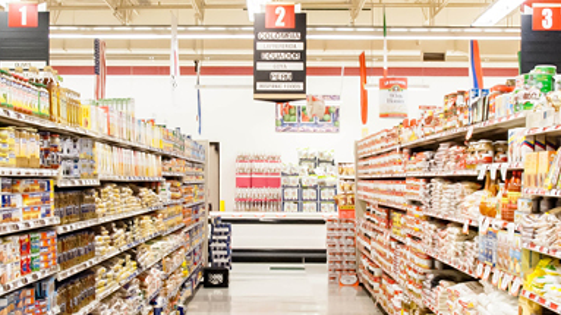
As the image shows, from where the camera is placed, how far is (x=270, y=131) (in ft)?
61.2

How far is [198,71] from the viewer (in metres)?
18.0

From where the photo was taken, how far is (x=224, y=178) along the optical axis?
18.6m

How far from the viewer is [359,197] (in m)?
13.5

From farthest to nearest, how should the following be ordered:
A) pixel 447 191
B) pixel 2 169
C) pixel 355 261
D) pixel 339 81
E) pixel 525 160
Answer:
pixel 339 81 → pixel 355 261 → pixel 447 191 → pixel 525 160 → pixel 2 169

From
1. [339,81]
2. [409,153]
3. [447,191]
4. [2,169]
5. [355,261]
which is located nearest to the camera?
[2,169]

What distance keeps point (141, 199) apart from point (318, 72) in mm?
12407

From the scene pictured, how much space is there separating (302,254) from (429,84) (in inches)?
248

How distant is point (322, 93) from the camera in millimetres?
19268

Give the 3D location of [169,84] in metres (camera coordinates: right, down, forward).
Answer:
(-3.05, -1.99, 19.40)

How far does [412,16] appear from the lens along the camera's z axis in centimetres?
1888

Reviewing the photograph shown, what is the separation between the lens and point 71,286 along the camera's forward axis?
16.2ft

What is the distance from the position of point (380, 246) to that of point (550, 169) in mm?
6500

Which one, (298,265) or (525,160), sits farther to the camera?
(298,265)

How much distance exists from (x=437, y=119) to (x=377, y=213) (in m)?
4.11

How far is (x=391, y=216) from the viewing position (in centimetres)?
979

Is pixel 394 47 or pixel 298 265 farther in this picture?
pixel 394 47

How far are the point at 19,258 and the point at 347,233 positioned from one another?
10152 mm

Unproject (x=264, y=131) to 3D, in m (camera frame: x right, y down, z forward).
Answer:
(-0.43, -0.68, 18.68)

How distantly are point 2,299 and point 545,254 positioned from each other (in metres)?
3.14

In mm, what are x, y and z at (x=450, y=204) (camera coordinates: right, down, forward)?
(1555, 434, 6441)

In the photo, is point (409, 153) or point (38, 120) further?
point (409, 153)

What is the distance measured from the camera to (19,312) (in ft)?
12.9
